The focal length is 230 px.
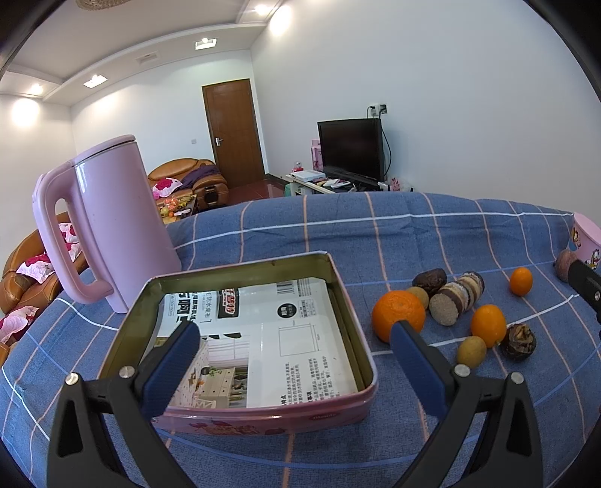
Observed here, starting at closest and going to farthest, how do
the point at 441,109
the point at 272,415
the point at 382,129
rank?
the point at 272,415 < the point at 441,109 < the point at 382,129

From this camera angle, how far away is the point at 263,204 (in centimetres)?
33.0

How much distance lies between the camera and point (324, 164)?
1980mm

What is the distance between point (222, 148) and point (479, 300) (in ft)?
13.905

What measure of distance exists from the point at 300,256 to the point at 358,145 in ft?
5.101

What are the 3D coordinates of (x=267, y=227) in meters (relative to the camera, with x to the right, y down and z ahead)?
(-0.035, -0.040, 0.309)

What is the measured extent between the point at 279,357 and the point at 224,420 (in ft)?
0.267

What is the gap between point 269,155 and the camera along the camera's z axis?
12.486ft

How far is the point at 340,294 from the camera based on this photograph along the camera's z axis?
189mm

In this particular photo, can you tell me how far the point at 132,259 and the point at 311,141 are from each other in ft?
7.423

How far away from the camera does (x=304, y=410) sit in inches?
4.04

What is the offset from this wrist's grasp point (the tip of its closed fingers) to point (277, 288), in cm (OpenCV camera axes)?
(-1.8, -0.2, 11.2)

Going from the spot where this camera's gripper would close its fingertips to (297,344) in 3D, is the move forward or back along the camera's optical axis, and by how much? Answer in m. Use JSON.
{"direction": "forward", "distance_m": 0.057}

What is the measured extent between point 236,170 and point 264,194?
103.4 centimetres

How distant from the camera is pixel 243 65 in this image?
119.64 inches

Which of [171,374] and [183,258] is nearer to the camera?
[171,374]

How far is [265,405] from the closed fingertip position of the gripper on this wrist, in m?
0.076

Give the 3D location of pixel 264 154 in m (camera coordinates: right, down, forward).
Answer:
(-0.549, -1.908, 3.958)

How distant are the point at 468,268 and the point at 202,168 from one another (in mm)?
3529

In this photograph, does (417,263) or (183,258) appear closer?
(417,263)

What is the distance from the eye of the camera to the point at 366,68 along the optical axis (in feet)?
3.969

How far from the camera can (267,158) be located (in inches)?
154.47

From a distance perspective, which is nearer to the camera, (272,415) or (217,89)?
(272,415)

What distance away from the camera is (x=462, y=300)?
0.537ft

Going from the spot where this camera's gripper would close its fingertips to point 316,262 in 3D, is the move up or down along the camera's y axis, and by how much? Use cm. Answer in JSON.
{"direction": "up", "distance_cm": 2.9}

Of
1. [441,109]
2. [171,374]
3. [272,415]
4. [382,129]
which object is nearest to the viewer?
[171,374]

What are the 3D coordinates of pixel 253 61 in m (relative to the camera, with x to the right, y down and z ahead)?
(-0.720, -3.516, 2.979)
